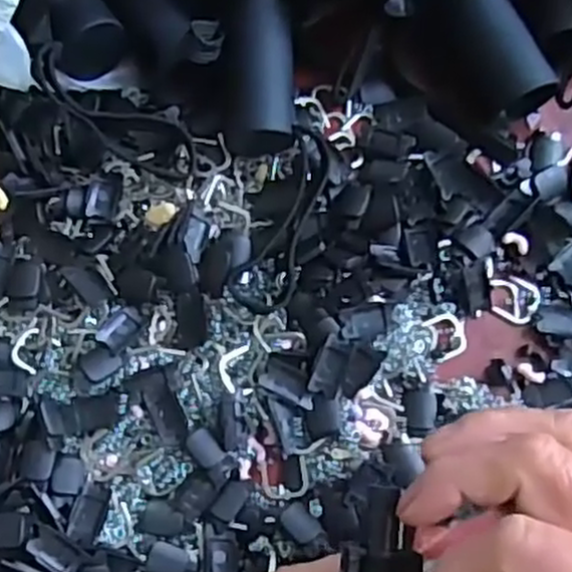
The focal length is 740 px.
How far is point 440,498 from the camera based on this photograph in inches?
8.92

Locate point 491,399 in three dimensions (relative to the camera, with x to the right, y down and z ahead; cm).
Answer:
(8.4, 4.8, 32.2)

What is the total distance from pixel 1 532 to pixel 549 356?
0.235 metres

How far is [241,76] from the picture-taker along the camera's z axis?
0.324 meters

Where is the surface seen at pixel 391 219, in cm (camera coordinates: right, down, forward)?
(4.3, -2.8, 32.8)

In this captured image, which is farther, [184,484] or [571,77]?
[571,77]

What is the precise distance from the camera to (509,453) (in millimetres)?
221

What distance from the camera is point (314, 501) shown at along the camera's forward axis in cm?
30.3

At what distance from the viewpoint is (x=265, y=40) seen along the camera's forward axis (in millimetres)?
323

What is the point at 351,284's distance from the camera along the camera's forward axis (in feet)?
1.020

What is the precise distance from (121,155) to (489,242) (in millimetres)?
161

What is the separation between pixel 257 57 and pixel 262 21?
1.5 cm

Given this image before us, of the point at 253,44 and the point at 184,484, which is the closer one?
the point at 184,484

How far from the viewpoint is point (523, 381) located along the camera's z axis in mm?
325

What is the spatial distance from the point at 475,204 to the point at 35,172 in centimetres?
19.1

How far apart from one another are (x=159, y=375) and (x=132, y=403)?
1.6 cm

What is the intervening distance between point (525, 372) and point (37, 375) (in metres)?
0.205

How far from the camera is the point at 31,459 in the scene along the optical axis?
286 mm

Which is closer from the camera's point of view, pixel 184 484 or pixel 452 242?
pixel 184 484

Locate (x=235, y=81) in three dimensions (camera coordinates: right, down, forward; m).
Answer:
(-0.023, -0.087, 0.324)

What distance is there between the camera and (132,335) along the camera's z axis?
0.308 m
